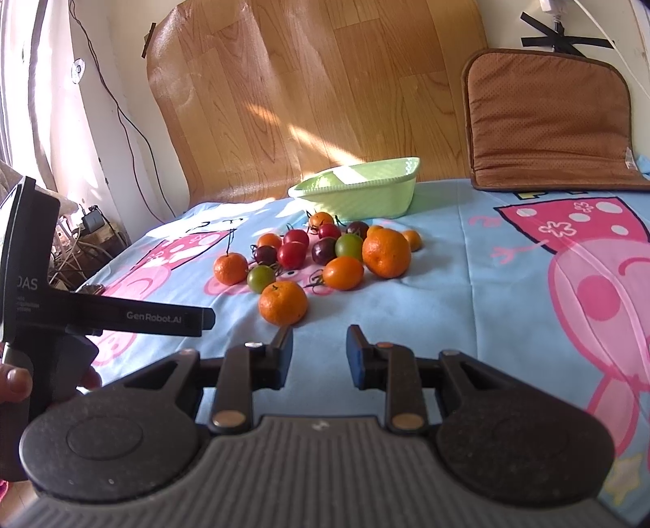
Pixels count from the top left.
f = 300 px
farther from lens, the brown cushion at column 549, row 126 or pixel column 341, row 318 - The brown cushion at column 549, row 126
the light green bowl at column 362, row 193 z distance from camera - 33 centimetres
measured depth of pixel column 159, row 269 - 40 centimetres
